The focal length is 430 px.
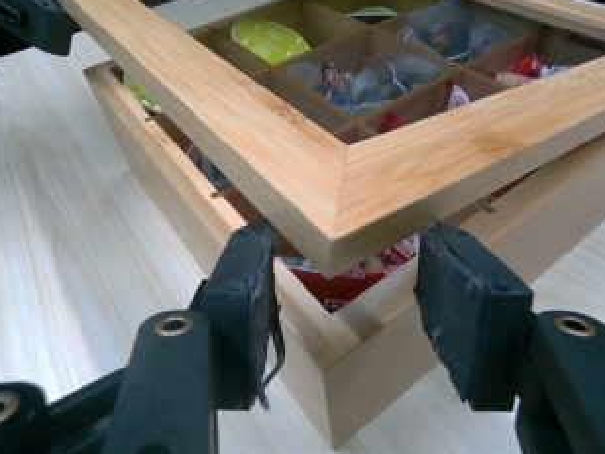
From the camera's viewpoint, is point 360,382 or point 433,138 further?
point 360,382

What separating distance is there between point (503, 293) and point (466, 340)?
0.01 meters

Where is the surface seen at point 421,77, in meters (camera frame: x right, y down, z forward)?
(0.060, -0.076, 0.215)

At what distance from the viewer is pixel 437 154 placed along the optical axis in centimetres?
9.8

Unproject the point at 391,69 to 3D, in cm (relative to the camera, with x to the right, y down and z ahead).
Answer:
(4.7, -8.3, 22.3)

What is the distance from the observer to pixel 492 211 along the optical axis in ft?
0.47

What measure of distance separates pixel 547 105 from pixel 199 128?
104 mm

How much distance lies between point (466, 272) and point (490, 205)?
8.3cm

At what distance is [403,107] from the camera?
19.7 centimetres

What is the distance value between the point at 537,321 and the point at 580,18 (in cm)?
22.5

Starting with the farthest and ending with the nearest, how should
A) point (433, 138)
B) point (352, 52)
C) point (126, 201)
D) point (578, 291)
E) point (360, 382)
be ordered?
point (126, 201) > point (352, 52) > point (578, 291) > point (360, 382) > point (433, 138)

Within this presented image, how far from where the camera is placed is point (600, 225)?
0.752ft

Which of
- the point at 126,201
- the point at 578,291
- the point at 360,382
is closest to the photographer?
the point at 360,382

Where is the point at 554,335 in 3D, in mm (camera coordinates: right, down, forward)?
(36, 16, 61)

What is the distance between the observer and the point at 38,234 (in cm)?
26.3

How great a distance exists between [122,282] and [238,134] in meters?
0.16

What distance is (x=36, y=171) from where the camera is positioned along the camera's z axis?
30.8 centimetres

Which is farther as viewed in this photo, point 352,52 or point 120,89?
point 352,52

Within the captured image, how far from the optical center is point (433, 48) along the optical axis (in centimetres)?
24.7

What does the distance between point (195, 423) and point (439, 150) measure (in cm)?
7.9

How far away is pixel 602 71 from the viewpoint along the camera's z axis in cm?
16.0

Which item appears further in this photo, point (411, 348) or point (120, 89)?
point (120, 89)

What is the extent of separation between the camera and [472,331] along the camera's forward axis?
2.73 inches
